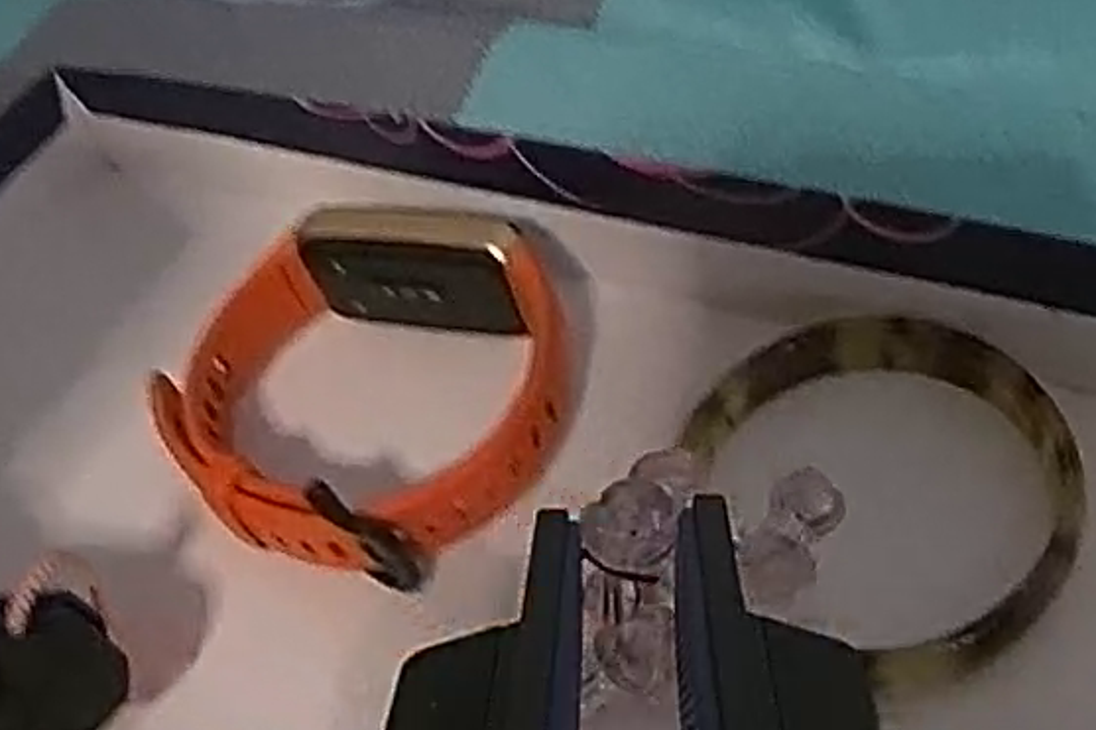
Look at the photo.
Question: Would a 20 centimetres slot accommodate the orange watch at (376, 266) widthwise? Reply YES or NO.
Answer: YES.

